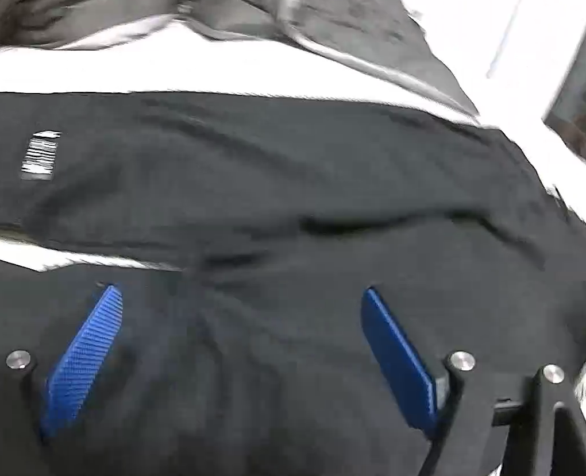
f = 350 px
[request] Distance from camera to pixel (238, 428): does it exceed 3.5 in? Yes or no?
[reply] yes
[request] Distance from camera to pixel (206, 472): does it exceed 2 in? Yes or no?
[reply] yes
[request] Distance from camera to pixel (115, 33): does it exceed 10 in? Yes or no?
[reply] yes
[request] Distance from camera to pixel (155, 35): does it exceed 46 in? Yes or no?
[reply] no
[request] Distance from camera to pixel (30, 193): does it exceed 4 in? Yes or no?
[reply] yes
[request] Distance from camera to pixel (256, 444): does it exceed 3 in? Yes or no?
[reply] yes
